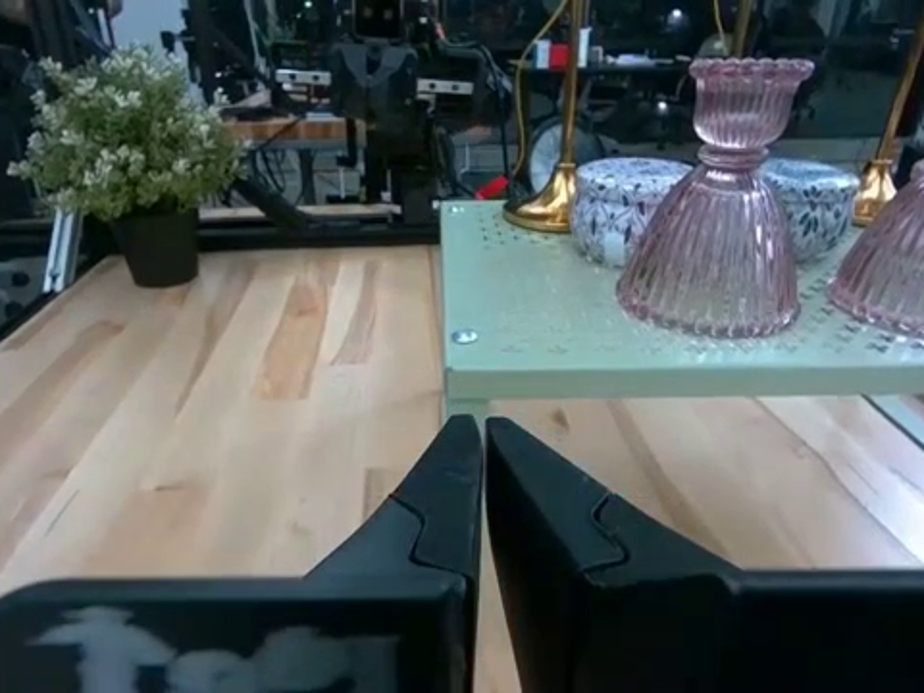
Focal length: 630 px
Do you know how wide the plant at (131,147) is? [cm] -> roughly 16.5 cm
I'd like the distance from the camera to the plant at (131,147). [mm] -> roughly 534 mm
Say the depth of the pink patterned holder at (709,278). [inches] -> roughly 8.9 in
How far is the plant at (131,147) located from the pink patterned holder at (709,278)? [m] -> roughly 0.493 m
